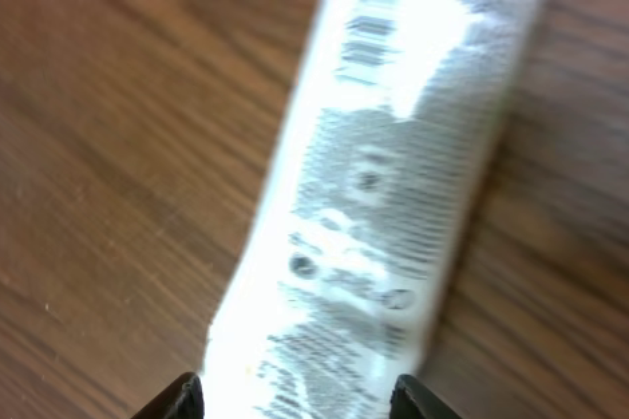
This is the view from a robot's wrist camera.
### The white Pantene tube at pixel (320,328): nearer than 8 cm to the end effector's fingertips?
Yes.

